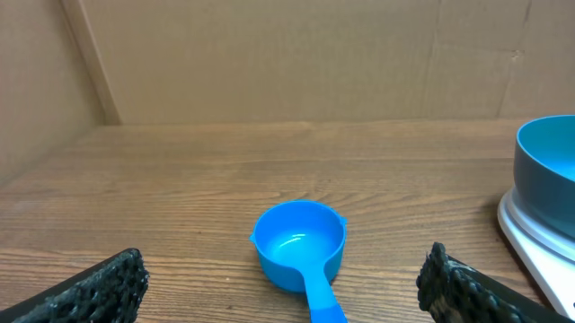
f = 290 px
### Which way, up or down in the image, would the scale at (x=544, y=248) have to slide to end up at the blue bowl at (x=544, y=167)?
up

### Does pushing the gripper 0.088 m ahead make its fingertips overshoot the blue bowl at (x=544, y=167)? Yes or no?
no

### are your jaws left of the blue bowl at (x=544, y=167)? Yes or no?
yes

### Is the claw left of the scale at (x=544, y=248)? Yes or no?
yes

